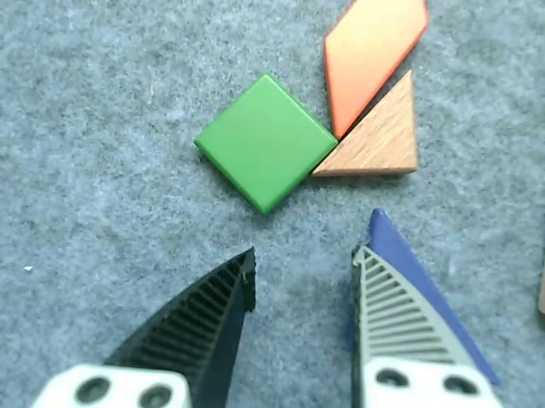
How far does the carpet at (102, 170) lie from the point of view of this shot? Tell me briefly.
Answer: Roughly 13.8 centimeters.
What distance separates the green square at (263, 139) from the camera? Tell me briefly.
Answer: About 12.8 centimeters.
Depth to the dark blue triangle at (388, 234), please. Tell me briefly.
Answer: Approximately 12.4 centimeters.
How far are the spot at (70, 295) and the spot at (291, 12) from each other? Tell me briefly.
Answer: 12.8 centimeters or so.
Using depth, how far is the carpet at (102, 170) from the spot at (45, 185)? Tell me briefly.
Answer: About 2.1 centimeters.
What's the depth of the spot at (70, 295) in this frame? Tell me briefly.
Answer: It's 13.5 centimeters away.
What is the distance between the camera and the spot at (14, 347)? Tell me briefly.
Answer: The camera is 13.4 centimeters from the spot at (14, 347).
